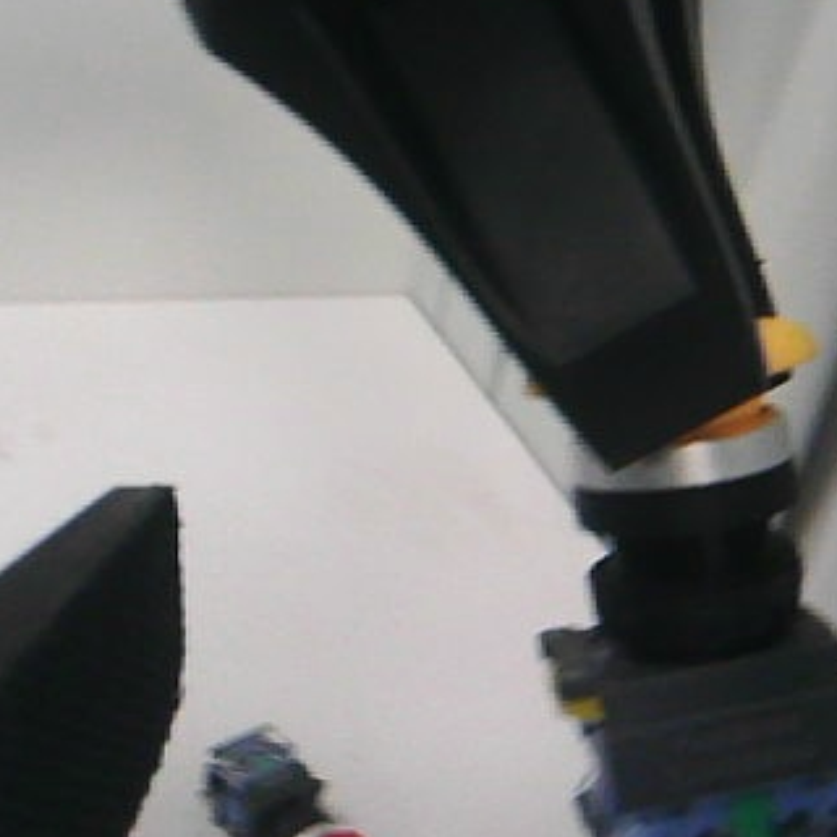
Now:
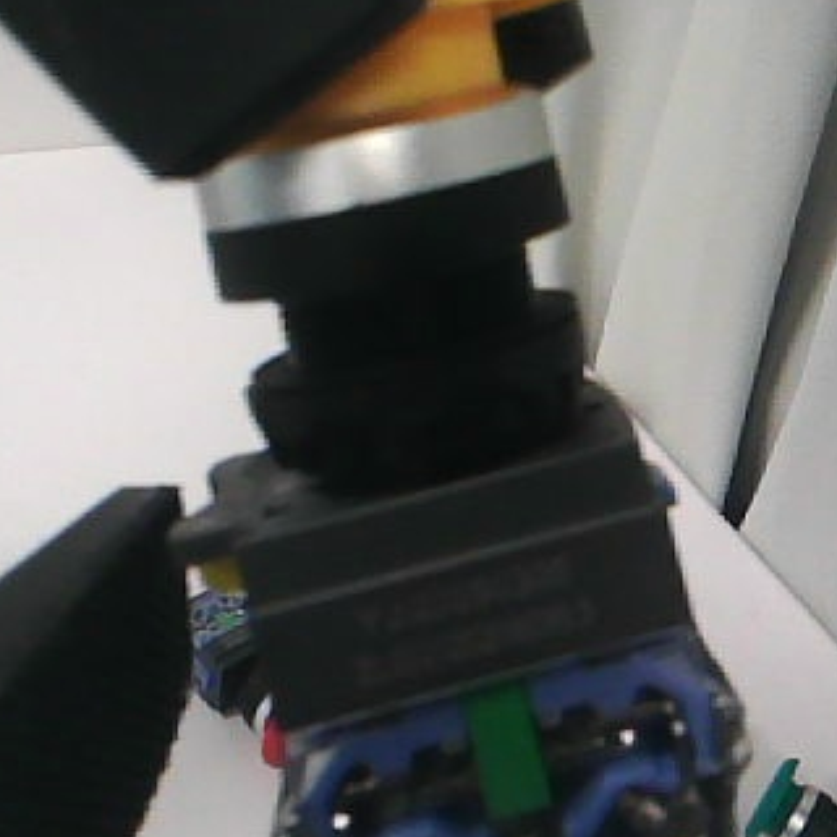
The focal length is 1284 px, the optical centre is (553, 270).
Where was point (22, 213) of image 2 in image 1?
[86, 358]
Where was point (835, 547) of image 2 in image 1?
out of view
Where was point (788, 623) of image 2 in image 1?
hidden
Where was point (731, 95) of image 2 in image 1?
hidden
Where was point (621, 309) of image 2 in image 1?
hidden
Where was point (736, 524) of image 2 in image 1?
hidden
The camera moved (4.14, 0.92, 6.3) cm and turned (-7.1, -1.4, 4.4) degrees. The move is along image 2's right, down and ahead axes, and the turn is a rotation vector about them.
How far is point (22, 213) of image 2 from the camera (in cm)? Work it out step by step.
In image 1: (86, 358)
Lens distortion: small
Corrected for the turn = (86, 358) rotated by (7.1, 1.4, -4.4) degrees = (124, 233)
Shift in x = 124 - 22 = 102 px
Pixels from centre = 124 - 553 = -429 px
Depth = (focal length · move right - pixels from centre · move ahead) / shift = (1284 · 4.14 - (-429) · 6.3) / 102 = (5315.76 - (-2702.7)) / 102 = 8018.46 / 102 = 78.6 cm
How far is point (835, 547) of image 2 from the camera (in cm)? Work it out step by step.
In image 1: out of view, so can't triangulate
Depth ≈ 61.1 cm
